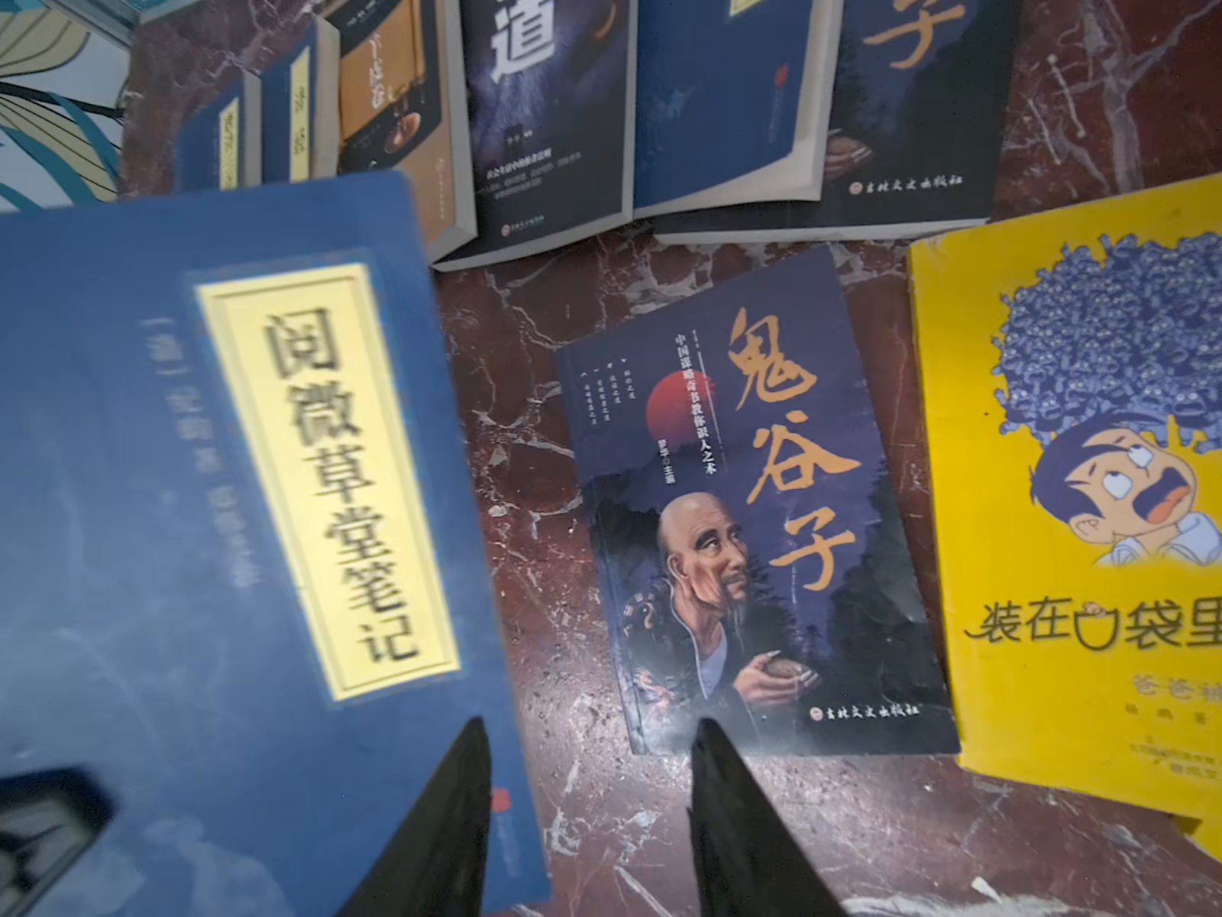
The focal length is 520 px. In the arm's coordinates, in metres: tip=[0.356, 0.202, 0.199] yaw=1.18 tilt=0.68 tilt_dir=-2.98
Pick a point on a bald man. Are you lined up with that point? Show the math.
Bald man: at (702, 566)
Where the gripper would land if lowered vertically: (726, 597)
Error right in the image ≈ -0.012 m
Error up in the image ≈ 0.014 m
Image right, in the arm's axes = (cos(yaw), sin(yaw)) = (cos(1.18), sin(1.18)) = (0.381, 0.925)
Image up, in the arm's axes = (-sin(yaw), cos(yaw)) = (-0.925, 0.381)
Move = error right × image right + error up × image up = -0.012 × (0.381, 0.925) + 0.014 × (-0.925, 0.381) = (-0.018, -0.006) m
New position = tip + move = (0.356, 0.202) + (-0.018, -0.006) = (0.338, 0.196) m
Distance to move = √((-0.018)² + (-0.006)²) = 0.019 m
Lined up (within 0.02 m)? 0.019 < 0.02, so yes
